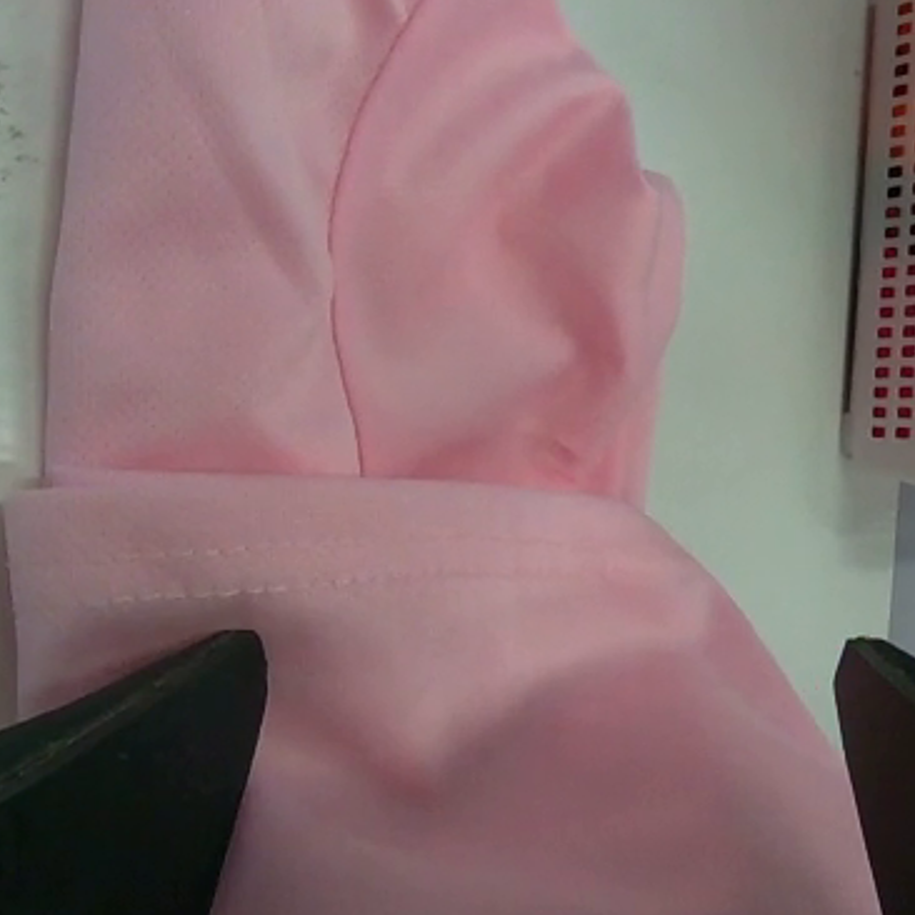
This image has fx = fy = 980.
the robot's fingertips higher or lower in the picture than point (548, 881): higher
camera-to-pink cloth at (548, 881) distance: 15cm
